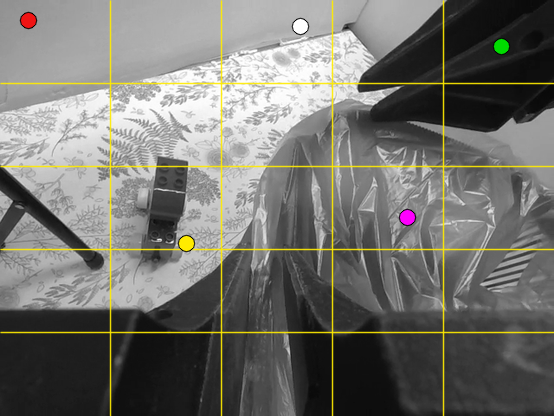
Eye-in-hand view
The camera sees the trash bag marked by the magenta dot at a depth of twenty-one centimetres.
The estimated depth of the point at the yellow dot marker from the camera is forty-five centimetres.
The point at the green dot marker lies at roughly sixteen centimetres from the camera.
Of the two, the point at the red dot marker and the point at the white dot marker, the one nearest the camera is the point at the red dot marker.
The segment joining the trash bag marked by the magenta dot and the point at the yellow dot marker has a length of thirty-two centimetres.
